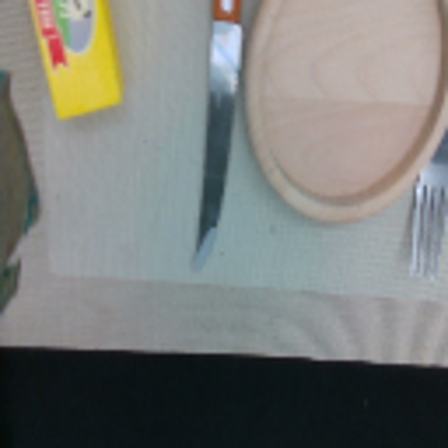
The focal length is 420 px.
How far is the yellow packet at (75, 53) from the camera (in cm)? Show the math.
True size ≈ 4.0 cm
Endpoints: (43, 61), (115, 44)
Apparent size = √((115 - 43)² + (61 - 44)²) = 74 px
Depth = focal length × true size / apparent size = 420 × 4.0 / 74 = 22.7 cm
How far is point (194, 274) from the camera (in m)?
0.291
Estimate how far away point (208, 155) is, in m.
0.261
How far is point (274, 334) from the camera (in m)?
0.304
